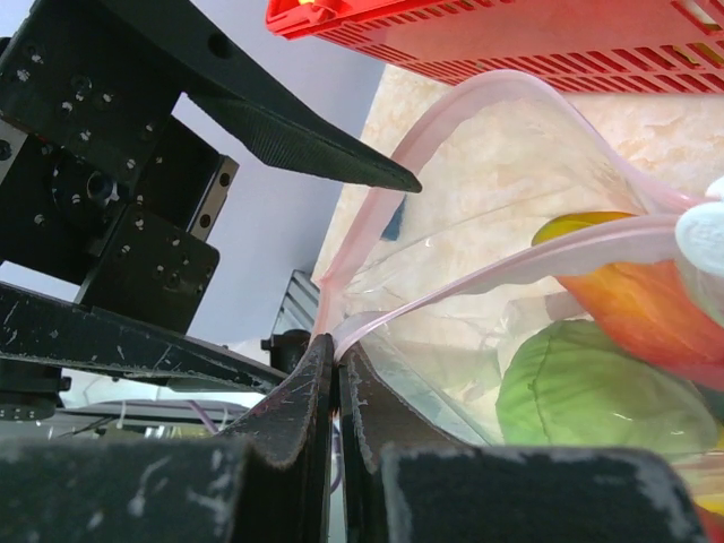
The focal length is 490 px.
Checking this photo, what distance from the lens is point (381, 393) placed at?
0.097m

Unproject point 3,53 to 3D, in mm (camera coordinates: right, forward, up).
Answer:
(-99, 131, 60)

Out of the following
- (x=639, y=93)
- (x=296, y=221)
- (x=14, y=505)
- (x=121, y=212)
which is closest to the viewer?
(x=14, y=505)

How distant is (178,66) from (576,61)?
0.947 ft

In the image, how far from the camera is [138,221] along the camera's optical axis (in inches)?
6.90

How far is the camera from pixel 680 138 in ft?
1.198

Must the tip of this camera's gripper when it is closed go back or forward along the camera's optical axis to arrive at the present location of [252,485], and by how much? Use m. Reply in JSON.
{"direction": "back", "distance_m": 0.112}

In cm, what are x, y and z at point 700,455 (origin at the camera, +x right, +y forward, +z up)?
(15.8, 22.8, -8.6)

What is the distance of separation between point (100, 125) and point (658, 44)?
0.288m

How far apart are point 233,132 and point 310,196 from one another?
2.124 feet

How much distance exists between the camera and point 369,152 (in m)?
0.167

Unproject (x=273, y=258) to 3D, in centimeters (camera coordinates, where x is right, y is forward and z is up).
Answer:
(-15.3, 83.8, 2.2)

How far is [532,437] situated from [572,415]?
0.022 meters

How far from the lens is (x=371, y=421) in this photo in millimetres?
82

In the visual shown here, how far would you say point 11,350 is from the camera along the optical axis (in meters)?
0.132

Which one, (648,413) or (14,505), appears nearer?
(14,505)

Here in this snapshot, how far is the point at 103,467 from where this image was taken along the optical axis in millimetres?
32

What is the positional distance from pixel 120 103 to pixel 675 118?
1.266 ft

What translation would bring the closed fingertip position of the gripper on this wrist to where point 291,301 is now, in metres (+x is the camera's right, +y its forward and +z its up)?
(-0.116, 0.702, -0.031)

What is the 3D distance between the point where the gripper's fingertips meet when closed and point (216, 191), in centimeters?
9.8

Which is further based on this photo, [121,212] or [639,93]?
[639,93]

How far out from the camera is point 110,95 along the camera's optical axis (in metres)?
0.154

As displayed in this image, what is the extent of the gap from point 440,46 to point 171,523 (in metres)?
0.417

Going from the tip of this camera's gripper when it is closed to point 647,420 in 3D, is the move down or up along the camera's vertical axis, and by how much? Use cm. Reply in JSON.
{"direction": "down", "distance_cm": 4.6}

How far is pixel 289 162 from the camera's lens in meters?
0.189

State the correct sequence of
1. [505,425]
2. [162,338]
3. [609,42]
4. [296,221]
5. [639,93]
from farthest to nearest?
1. [296,221]
2. [639,93]
3. [609,42]
4. [505,425]
5. [162,338]

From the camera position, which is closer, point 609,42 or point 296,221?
point 609,42
